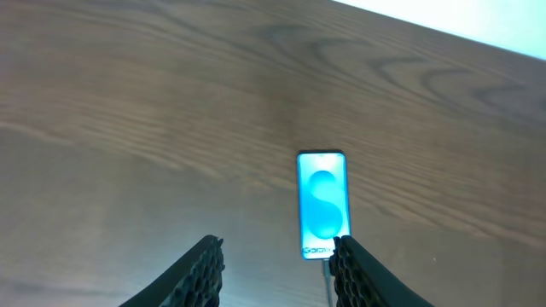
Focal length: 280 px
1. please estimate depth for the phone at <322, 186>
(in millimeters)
The depth is 421 mm.
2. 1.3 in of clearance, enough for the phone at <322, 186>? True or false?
false
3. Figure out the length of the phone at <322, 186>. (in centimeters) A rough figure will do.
I'd guess 16 cm.
